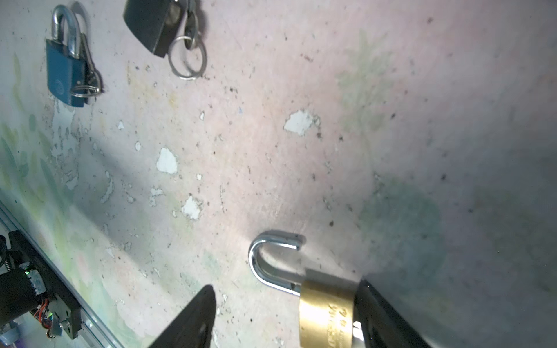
* **the shackle seen at [271, 259] distance from lens:** 0.115 m
* **depth of the open lock seen at [327, 316]:** 0.095 m
* **the spot at [379, 208] distance from viewpoint:** 0.085 m
* **estimated depth of the spot at [323, 56]:** 0.083 m
* **farther from camera (the spot at [240, 245] vs the spot at [55, 112]):** the spot at [55, 112]
* **which nearer the spot at [207, 24] vs the spot at [85, 285]:** the spot at [207, 24]
* **the spot at [304, 334] depth from viewpoint:** 0.102 m
